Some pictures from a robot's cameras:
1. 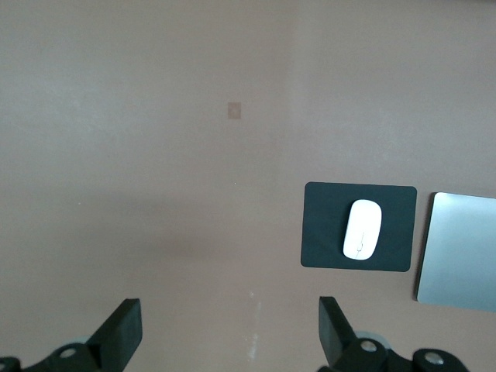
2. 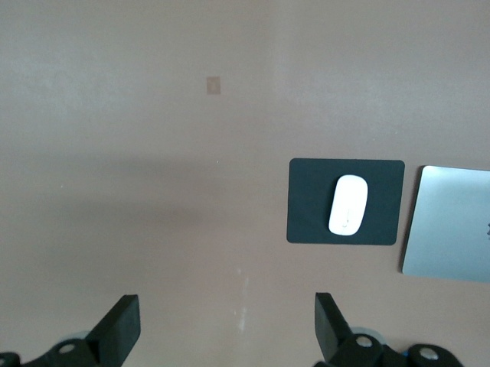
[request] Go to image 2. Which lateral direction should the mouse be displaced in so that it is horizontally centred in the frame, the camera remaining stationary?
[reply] left
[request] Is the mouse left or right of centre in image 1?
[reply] right
